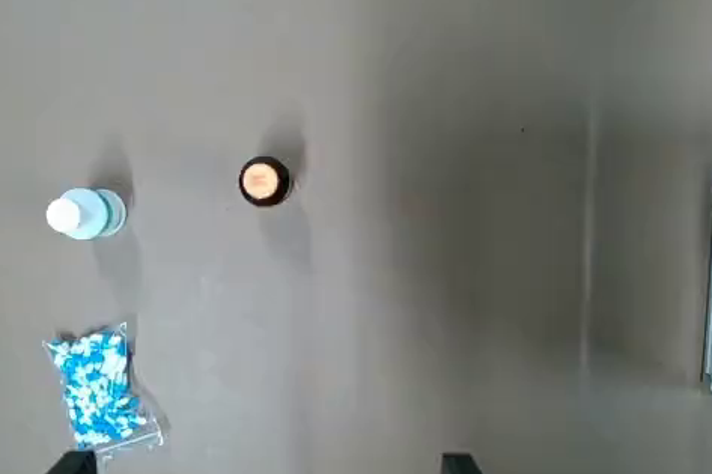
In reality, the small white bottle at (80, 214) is 4.5 cm wide.
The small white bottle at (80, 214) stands 9.6 cm high.
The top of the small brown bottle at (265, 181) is 9.4 cm above the tabletop.
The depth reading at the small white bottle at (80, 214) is 50.0 cm.
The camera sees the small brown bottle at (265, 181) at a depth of 48.7 cm.
